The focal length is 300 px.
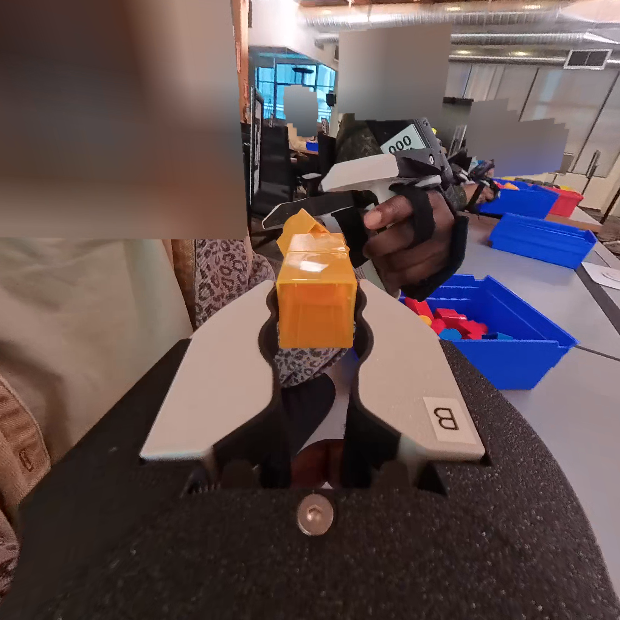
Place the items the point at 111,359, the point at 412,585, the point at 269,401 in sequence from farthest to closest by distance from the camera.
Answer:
the point at 111,359
the point at 269,401
the point at 412,585

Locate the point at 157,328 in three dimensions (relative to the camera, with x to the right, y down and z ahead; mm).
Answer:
(-150, 18, 306)

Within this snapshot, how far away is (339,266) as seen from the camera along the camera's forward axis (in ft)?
0.417

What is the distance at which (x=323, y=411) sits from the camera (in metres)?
0.387

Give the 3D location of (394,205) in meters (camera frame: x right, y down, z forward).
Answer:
(0.057, -0.071, 0.202)

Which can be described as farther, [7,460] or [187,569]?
[7,460]

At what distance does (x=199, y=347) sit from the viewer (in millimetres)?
91

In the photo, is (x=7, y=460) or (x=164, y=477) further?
(x=7, y=460)

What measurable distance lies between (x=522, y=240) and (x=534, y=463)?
1.206 metres

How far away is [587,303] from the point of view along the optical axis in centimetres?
75.3

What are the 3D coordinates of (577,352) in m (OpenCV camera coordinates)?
(0.507, 0.080, 0.562)

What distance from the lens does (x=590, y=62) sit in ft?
15.054

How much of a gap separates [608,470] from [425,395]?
467 mm

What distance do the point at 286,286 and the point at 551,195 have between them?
1690 mm

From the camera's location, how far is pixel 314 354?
36.9cm

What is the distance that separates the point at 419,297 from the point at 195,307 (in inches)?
9.39

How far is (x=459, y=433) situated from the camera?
0.067 m

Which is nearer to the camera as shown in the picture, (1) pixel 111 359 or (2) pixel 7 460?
(2) pixel 7 460

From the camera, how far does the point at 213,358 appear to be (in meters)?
0.087

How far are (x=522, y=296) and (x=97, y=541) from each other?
0.908 m

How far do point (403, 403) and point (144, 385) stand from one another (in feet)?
0.213

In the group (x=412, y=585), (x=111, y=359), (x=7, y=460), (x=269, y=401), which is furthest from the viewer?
(x=111, y=359)

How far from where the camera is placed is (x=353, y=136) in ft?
1.214
